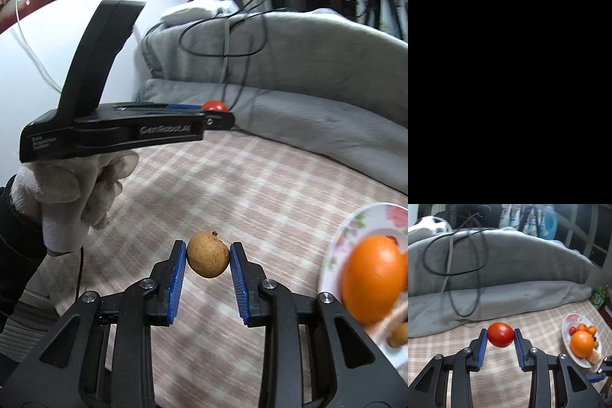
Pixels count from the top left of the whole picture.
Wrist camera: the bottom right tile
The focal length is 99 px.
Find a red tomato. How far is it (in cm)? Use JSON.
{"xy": [500, 334], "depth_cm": 10.3}
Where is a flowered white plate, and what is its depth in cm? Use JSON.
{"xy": [567, 321], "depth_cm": 23.5}
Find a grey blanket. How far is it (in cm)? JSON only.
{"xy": [486, 295], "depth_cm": 21.8}
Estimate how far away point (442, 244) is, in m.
0.139
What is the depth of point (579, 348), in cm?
15.2
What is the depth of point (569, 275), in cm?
31.1
